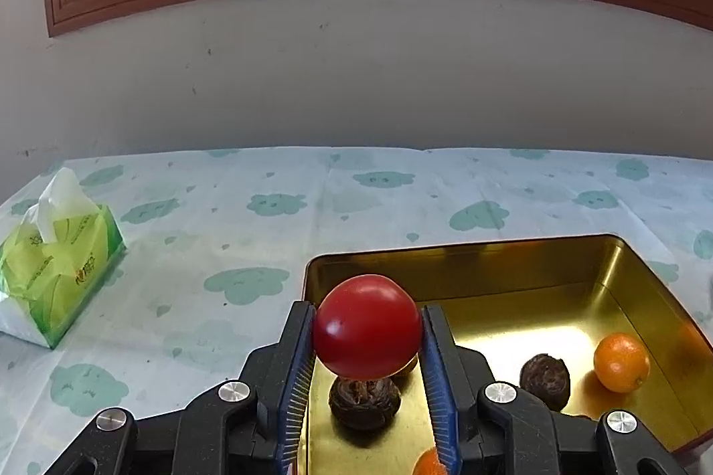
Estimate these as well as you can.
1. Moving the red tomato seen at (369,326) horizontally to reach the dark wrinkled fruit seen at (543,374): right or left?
right
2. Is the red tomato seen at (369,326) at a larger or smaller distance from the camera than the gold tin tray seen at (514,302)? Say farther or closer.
closer
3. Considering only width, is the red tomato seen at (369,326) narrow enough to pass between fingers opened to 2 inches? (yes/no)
yes
